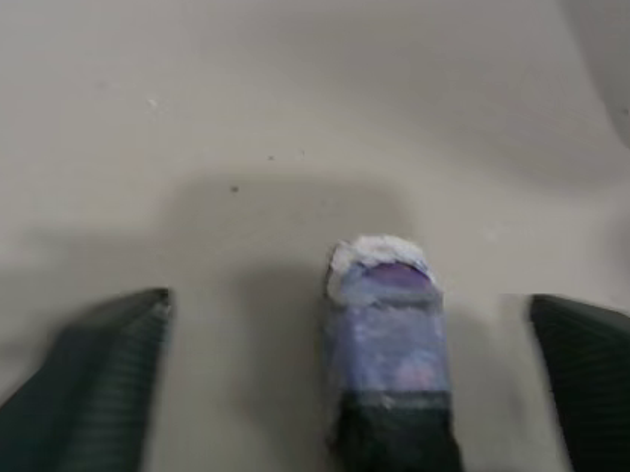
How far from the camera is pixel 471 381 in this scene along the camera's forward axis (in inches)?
3.93

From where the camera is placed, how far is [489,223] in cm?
12.2

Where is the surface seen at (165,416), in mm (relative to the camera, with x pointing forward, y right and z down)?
(91, -24, 29)

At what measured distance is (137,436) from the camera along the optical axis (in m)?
0.08

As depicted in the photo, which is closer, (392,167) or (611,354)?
(611,354)

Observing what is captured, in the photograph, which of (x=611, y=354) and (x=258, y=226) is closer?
(x=611, y=354)

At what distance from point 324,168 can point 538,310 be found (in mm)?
51

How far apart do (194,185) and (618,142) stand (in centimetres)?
9.8

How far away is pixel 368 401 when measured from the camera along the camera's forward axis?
0.08m

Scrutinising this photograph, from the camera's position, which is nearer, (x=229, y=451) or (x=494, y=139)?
(x=229, y=451)

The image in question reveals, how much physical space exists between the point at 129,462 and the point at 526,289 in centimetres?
7.7

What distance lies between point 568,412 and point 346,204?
5.6cm

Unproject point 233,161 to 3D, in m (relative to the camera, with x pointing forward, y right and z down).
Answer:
(0.125, -0.017, -0.015)

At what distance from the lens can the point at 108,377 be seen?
7.0cm

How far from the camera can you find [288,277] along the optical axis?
11.0 centimetres

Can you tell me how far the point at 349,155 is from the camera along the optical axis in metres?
0.13

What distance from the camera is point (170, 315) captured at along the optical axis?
9.6cm

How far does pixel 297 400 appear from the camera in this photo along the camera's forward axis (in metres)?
0.10

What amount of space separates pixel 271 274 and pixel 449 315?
3.3 centimetres

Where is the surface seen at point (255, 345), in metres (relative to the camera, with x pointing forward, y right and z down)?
(0.102, -0.010, 0.019)
